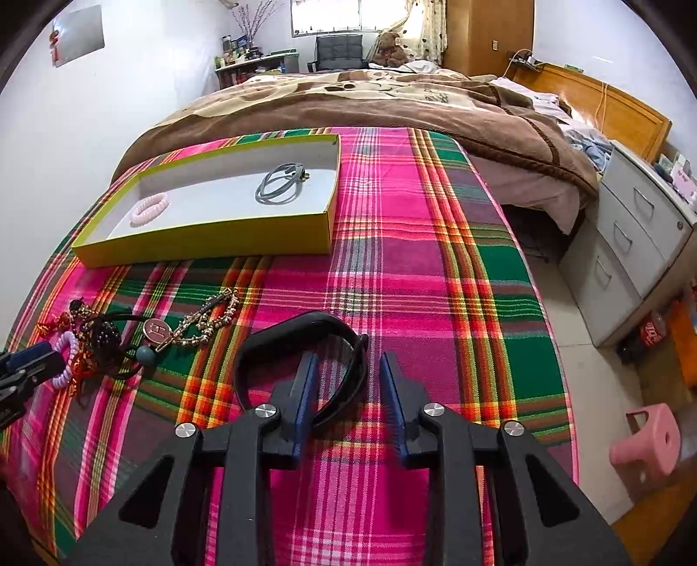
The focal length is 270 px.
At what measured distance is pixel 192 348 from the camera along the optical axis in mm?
135

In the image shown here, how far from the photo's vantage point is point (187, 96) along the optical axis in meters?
1.49

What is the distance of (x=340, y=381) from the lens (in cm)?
12.4

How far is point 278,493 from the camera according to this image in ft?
0.29

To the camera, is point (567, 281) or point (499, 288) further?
point (567, 281)

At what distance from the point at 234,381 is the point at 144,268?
14.5cm

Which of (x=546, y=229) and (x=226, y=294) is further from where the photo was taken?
(x=546, y=229)

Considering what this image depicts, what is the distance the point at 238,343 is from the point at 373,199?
157 mm

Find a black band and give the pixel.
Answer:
(301, 343)

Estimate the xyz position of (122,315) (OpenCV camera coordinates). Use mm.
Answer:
(-149, 15, 131)

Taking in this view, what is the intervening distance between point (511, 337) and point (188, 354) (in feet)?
0.61

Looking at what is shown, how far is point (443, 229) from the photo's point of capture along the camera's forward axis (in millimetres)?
190

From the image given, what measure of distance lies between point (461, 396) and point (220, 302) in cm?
14.7

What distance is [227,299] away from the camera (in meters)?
0.16

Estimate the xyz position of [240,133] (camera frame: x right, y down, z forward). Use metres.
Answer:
(-0.295, -0.445, 0.611)

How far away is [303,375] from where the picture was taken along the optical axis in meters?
0.10

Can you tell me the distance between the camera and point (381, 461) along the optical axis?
99 millimetres

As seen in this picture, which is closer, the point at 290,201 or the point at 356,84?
the point at 290,201
